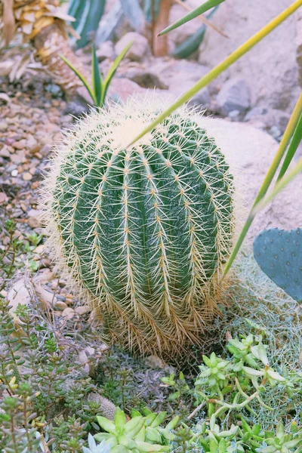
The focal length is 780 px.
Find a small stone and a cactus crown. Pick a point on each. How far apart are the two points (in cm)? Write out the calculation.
Small stone: pixel (234, 97), depth: about 218.4 cm
Cactus crown: pixel (143, 220), depth: about 125.7 cm
Gap across the image: about 43.0 cm
Depth gap = 218.4 - 125.7 = 92.7 cm
Total distance = sqrt(gap across the image^2 + depth gap^2) = sqrt(43.0^2 + 92.7^2) = 102.2 cm
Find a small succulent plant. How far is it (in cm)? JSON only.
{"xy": [135, 432], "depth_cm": 114.3}
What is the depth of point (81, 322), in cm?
141.0
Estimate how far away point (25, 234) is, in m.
1.626
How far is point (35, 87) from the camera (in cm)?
196.7
